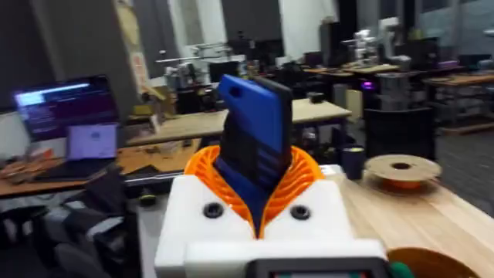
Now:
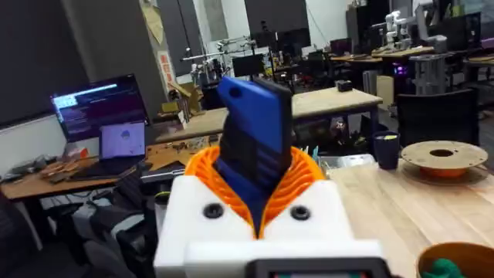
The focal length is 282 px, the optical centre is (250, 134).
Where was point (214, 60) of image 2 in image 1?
[190, 64]
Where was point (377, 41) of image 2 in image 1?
[347, 56]
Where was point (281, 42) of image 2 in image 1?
[256, 51]
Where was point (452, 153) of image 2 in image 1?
[410, 166]
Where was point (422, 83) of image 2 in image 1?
[387, 99]
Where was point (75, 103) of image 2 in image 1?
[41, 101]
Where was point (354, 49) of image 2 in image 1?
[326, 62]
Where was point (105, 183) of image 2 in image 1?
[73, 185]
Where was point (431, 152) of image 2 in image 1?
[392, 165]
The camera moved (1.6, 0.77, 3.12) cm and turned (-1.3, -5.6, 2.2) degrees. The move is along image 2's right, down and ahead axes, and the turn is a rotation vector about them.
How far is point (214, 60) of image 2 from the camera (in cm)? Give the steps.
Same point in image 1: (190, 64)
Lens distortion: small
With the camera's turn undone = (190, 64) rotated by (1.3, 5.6, -2.2) degrees = (215, 60)
Disparity in x = 215 - 214 = 1 px, too small to triangulate
Estimated depth ≈ 585.1 cm
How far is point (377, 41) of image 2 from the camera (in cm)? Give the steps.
Same point in image 1: (347, 56)
Lens distortion: small
With the camera's turn undone = (347, 56) rotated by (1.3, 5.6, -2.2) degrees = (376, 41)
Disparity in x = 376 - 377 = -1 px, too small to triangulate
Estimated depth ≈ 537.2 cm
